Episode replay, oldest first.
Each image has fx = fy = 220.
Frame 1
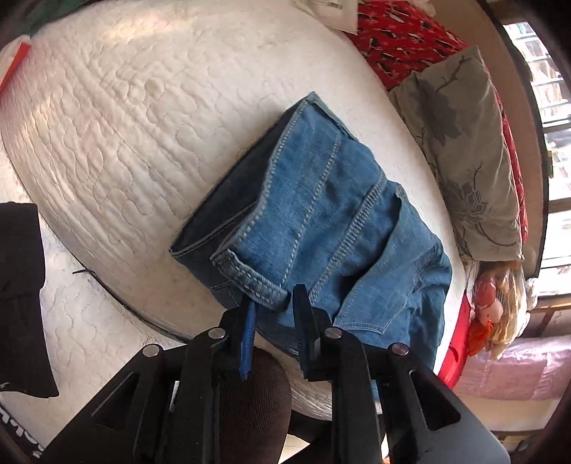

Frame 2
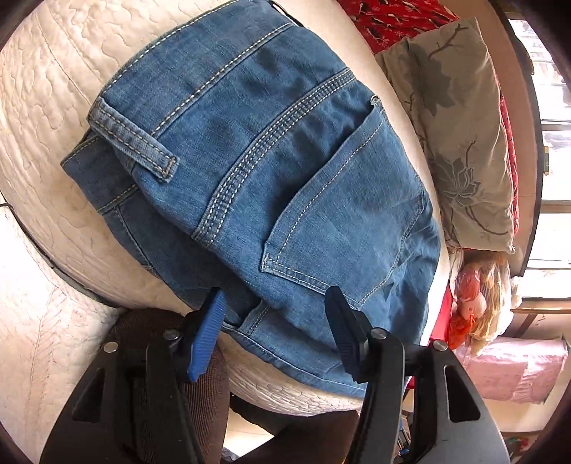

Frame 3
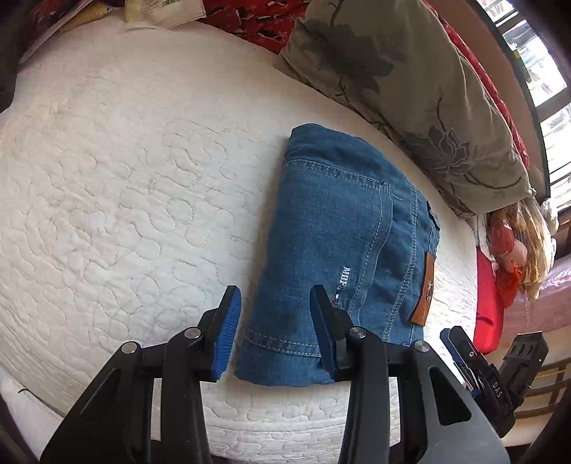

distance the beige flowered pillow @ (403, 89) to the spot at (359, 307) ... 33.6 centimetres
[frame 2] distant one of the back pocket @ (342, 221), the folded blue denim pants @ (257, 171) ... The back pocket
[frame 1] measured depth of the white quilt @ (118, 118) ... 9.8 centimetres
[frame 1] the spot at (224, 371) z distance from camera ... 6.1 centimetres
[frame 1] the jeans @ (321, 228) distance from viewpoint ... 14.7 centimetres
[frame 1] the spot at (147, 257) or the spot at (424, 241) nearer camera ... The spot at (147, 257)
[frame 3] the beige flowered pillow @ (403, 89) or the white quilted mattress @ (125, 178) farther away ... The beige flowered pillow
